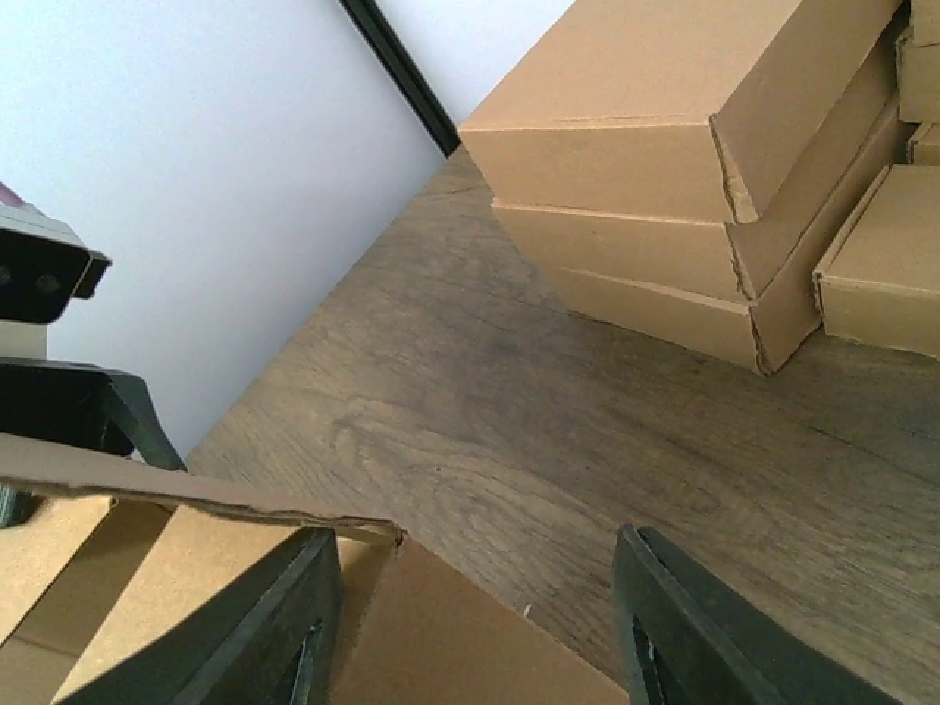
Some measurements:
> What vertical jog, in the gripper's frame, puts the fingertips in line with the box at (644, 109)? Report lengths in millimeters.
61 millimeters up
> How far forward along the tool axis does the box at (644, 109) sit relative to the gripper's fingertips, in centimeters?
23.0 centimeters
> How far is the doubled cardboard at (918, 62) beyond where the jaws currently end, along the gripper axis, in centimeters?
30.0 centimeters
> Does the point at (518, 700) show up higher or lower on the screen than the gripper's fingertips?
lower
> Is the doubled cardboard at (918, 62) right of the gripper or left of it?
right
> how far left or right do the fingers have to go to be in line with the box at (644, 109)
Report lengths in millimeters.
81 millimeters right
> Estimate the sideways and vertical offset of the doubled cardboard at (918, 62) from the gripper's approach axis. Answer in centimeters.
25.5 centimeters right / 8.4 centimeters up
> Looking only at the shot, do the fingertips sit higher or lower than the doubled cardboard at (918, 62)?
lower
